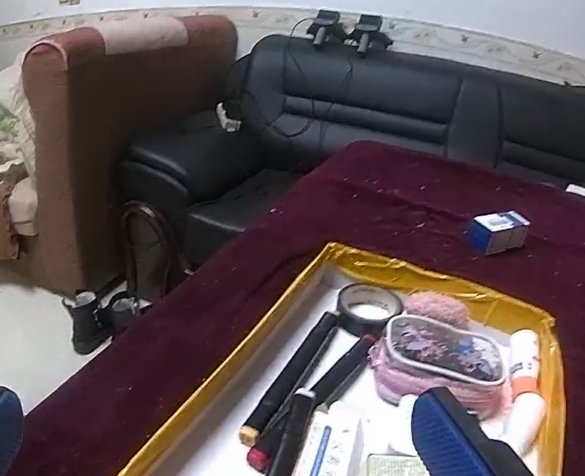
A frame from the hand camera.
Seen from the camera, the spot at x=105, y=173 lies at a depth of 53.9 inches.
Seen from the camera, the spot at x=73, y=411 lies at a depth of 10.7 inches.
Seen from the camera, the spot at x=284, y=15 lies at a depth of 71.0 inches.
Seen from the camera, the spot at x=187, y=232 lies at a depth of 53.8 inches.
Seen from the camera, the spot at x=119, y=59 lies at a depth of 49.4 inches.
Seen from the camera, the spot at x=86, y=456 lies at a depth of 9.5 inches.
